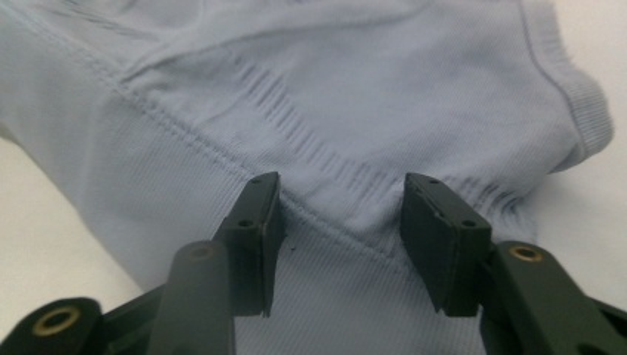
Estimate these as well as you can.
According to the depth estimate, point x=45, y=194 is 0.142 meters from the camera.
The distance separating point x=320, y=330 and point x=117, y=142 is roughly 0.102 meters.
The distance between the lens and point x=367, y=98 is 0.133 meters.
